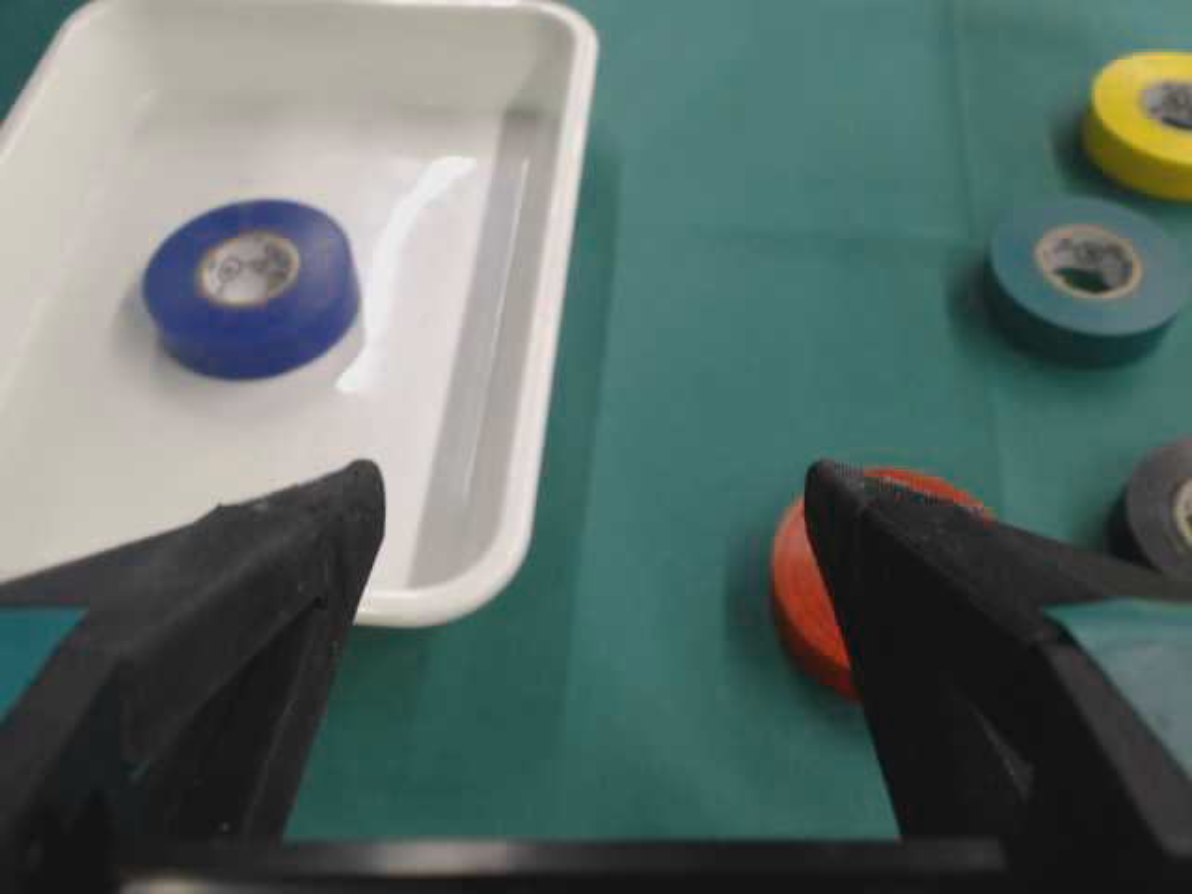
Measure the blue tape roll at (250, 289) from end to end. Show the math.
Actual size ≈ 7.2 cm
Edges: (152, 314), (352, 264)
Size in the image = sqrt((352 - 152)^2 + (314 - 264)^2) = 206 px
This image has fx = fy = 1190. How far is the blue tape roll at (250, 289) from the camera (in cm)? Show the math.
Distance = focal length * actual size / size in the image = 1190 * 7.2 / 206 = 41.6 cm
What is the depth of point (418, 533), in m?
0.384
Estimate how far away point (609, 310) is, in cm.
44.3
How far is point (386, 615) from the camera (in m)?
0.324
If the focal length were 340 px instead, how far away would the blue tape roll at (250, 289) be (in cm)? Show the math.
Distance = focal length * actual size / size in the image = 340 * 7.2 / 206 = 11.9 cm
